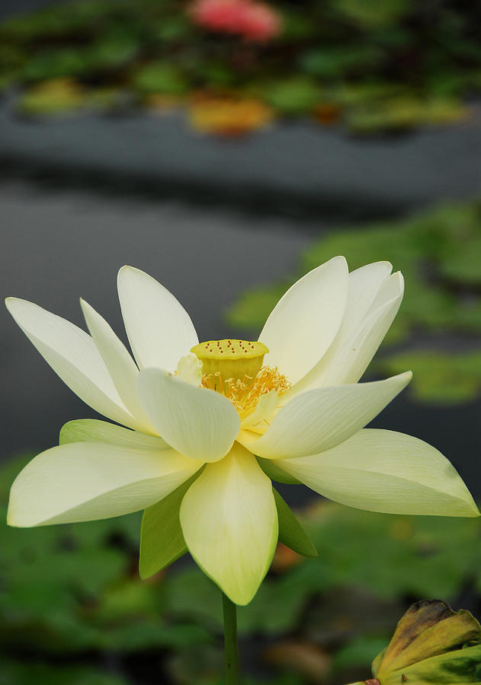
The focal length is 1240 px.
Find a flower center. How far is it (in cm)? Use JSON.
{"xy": [238, 372], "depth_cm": 53.1}
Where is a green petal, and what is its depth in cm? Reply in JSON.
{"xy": [232, 523], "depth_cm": 46.3}
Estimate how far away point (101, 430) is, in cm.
50.3
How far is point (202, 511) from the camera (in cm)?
46.9
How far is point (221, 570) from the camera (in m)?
0.447
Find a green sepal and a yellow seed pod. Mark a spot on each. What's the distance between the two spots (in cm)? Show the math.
Green sepal: pixel (162, 533), depth ~ 48.9 cm
Yellow seed pod: pixel (231, 358), depth ~ 52.3 cm
Difference in the image plane ~ 7.4 cm
Depth difference = 52.3 - 48.9 = 3.4 cm
Distance = sqrt(difference in the image plane**2 + depth difference**2) = sqrt(7.4**2 + 3.4**2) = 8.1 cm
